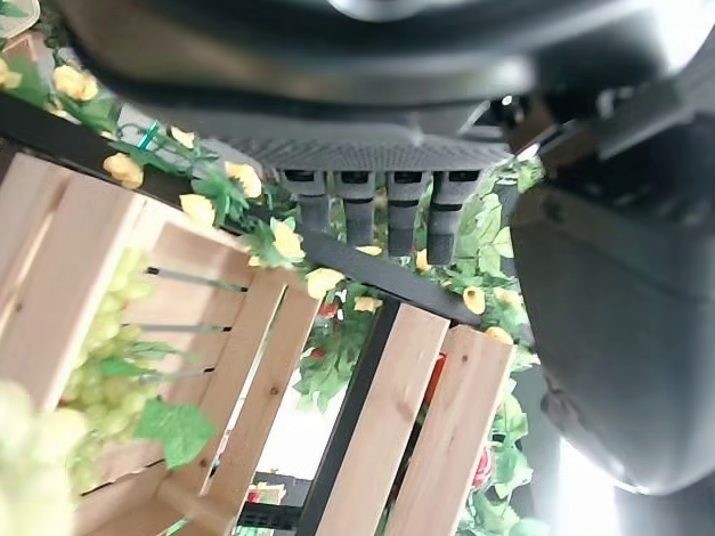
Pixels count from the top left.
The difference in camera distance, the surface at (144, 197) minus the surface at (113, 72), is 197 mm.
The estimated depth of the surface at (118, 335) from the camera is 369 mm.
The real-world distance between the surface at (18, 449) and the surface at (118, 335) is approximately 249 mm.
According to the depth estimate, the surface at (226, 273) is 562 mm from the camera.
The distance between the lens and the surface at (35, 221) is 252 mm.
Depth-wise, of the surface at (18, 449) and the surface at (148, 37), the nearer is the surface at (148, 37).
